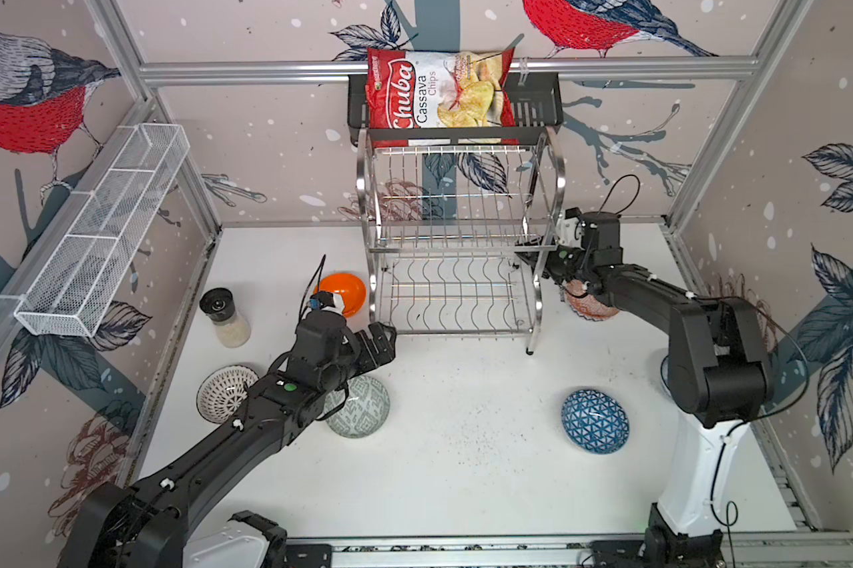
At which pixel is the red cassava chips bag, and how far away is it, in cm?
(408, 88), 90.8 cm
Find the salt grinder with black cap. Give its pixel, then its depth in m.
(219, 304), 0.948 m
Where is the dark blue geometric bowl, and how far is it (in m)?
(591, 419), 0.897 m
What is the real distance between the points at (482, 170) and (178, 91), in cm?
69.8
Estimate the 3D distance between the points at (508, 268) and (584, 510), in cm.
49.7
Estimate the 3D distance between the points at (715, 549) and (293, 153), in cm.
106.1
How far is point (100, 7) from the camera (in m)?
0.851
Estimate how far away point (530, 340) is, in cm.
97.6
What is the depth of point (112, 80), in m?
0.915
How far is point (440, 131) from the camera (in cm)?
91.3
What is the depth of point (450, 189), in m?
1.230
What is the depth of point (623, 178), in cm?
81.7
